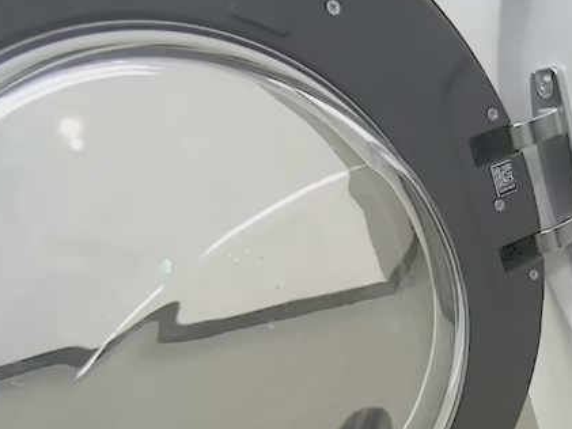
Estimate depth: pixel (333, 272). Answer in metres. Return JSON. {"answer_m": 0.371}
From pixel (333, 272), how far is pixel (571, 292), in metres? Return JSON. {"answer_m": 0.182}
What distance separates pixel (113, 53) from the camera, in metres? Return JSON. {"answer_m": 0.341}
